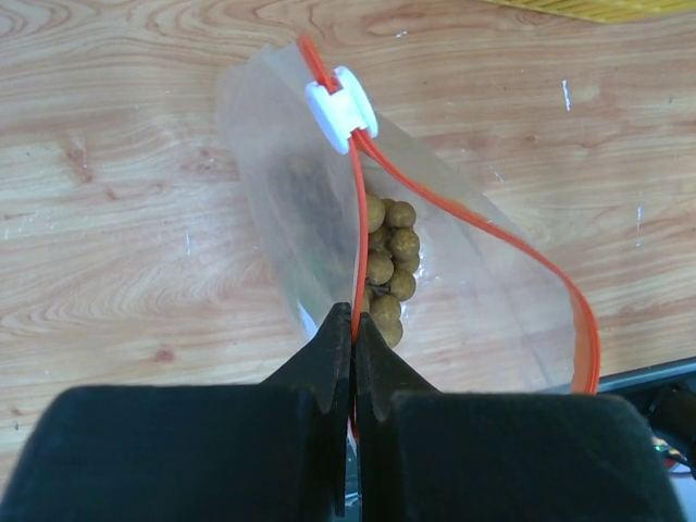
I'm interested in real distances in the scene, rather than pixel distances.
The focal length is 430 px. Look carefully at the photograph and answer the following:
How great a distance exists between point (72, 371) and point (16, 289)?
8.0 centimetres

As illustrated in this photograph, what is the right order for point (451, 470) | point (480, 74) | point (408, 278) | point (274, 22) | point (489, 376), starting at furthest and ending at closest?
point (489, 376) → point (480, 74) → point (274, 22) → point (408, 278) → point (451, 470)

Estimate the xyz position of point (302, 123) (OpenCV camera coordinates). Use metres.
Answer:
(-0.040, -0.110, 0.329)

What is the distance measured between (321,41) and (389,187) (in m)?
0.124

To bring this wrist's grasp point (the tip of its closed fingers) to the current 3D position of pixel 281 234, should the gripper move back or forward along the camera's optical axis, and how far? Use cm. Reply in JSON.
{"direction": "forward", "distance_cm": 20.2}

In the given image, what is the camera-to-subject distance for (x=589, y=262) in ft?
1.376

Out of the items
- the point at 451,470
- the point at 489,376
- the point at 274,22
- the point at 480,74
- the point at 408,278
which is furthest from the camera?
the point at 489,376

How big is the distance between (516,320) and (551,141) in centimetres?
17.2

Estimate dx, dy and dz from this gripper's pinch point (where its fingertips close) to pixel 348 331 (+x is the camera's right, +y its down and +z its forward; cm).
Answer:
(-0.1, 0.0, -3.0)

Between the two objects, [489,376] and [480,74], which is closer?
[480,74]

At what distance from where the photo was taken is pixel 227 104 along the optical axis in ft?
1.060

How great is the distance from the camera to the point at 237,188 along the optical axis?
0.341 m

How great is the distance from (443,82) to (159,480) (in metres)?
0.367

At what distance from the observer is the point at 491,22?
0.340m

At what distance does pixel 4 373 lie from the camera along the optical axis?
34.8 cm

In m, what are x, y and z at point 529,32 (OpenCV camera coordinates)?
(0.144, -0.193, 0.348)

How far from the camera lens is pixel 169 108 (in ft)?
1.039

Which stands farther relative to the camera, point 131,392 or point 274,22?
point 274,22

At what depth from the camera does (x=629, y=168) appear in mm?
398

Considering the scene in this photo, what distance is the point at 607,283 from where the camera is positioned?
0.430 meters

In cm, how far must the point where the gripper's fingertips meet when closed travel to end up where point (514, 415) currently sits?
11.7

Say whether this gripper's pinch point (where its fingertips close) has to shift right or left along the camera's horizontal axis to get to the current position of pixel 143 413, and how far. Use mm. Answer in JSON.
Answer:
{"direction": "left", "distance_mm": 16}

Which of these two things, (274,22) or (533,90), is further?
(533,90)

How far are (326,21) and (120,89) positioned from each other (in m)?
0.161

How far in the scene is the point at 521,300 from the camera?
418 millimetres

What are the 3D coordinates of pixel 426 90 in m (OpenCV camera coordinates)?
(0.059, -0.142, 0.346)

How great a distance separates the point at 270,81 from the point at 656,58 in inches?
13.37
